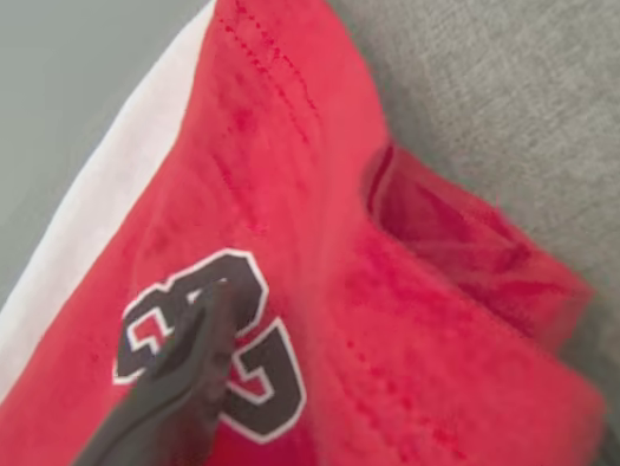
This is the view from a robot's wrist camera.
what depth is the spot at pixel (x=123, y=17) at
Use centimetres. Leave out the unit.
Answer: 58.0
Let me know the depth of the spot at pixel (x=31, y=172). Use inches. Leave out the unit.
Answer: 30.5
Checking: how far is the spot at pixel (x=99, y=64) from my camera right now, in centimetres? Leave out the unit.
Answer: 62.9
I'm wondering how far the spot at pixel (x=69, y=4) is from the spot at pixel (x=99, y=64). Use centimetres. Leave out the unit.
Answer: 8.0
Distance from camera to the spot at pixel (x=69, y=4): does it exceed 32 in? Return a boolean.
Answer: False
